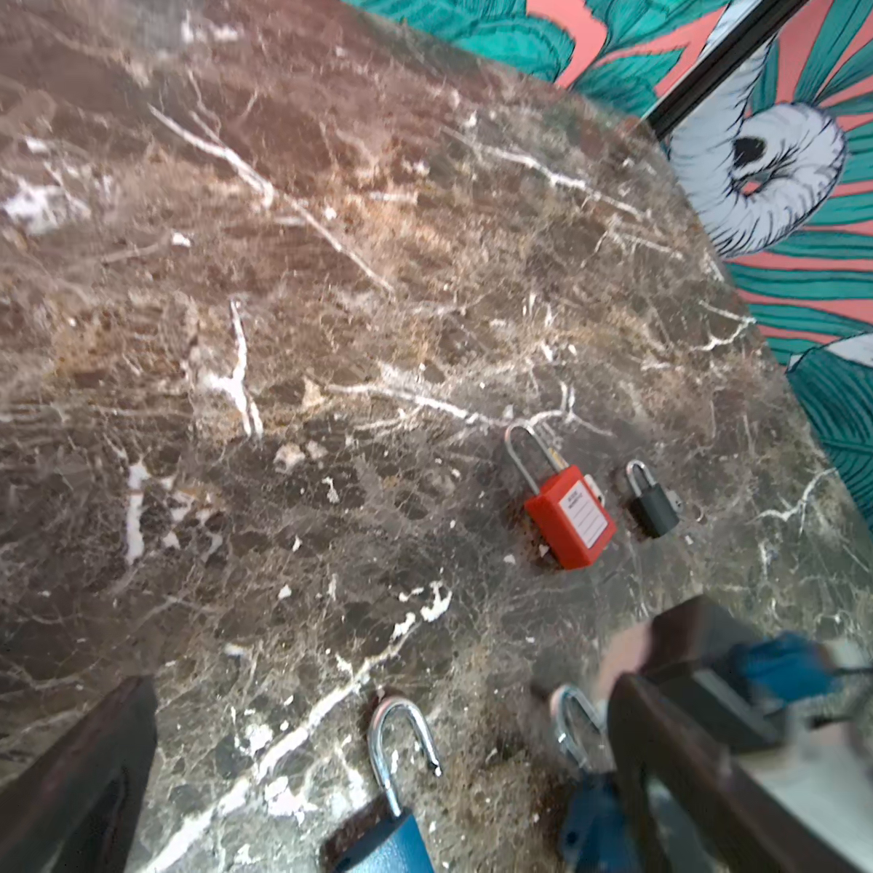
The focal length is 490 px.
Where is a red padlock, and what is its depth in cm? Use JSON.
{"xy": [572, 519], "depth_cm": 28.5}
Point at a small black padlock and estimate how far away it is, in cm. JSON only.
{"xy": [650, 507], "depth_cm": 34.0}
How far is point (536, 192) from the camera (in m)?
0.451
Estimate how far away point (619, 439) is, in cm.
37.0
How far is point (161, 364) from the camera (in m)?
0.227
